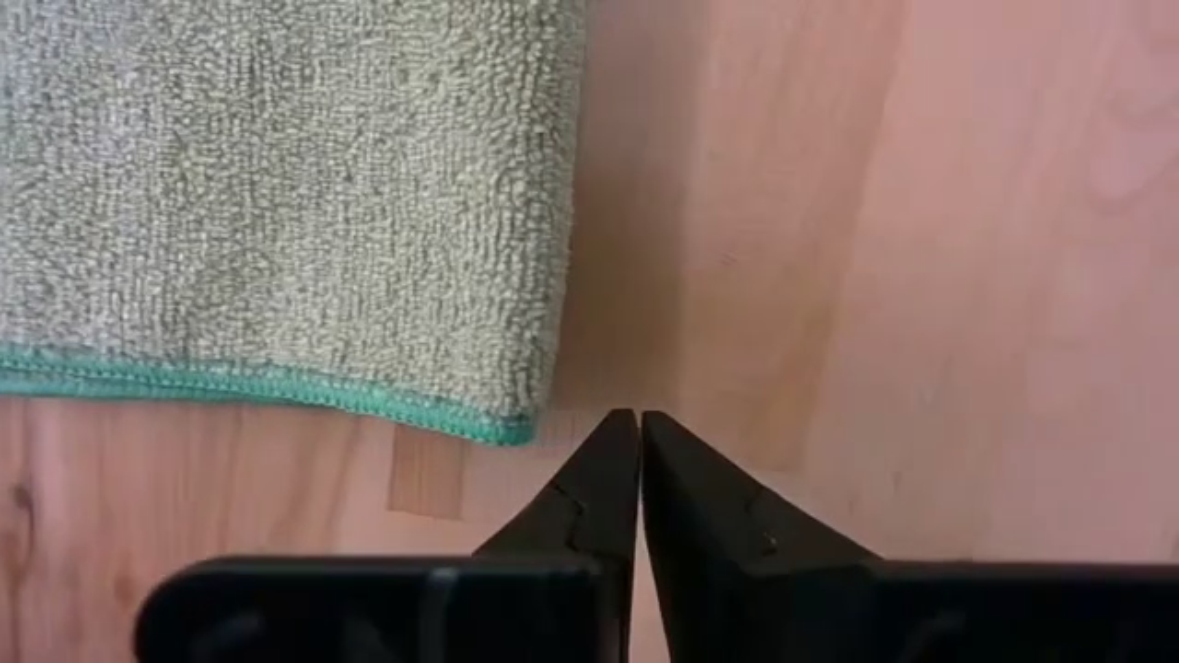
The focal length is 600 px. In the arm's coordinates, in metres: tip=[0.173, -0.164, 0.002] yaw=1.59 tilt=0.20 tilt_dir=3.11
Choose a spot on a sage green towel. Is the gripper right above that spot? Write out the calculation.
Sage green towel: at (277, 203)
Going straight down, the gripper lands at: (640, 412)
Offset right in the picture ≈ -0.070 m
Offset up in the picture ≈ 0.044 m
Picture right, in the arm's axes = (cos(yaw), sin(yaw)) = (cos(1.59), sin(1.59)) = (-0.019, 1.000)
Picture up, in the arm's axes = (-sin(yaw), cos(yaw)) = (-1.000, -0.019)
Move = offset right × picture right + offset up × picture up = -0.070 × (-0.019, 1.000) + 0.044 × (-1.000, -0.019) = (-0.043, -0.071) m
Target = tip + move = (0.173, -0.164) + (-0.043, -0.071) = (0.130, -0.235) m
Length of the move = √((-0.043)² + (-0.071)²) = 0.083 m
Lined up (within 0.02 m)? 0.083 ≥ 0.02, so no
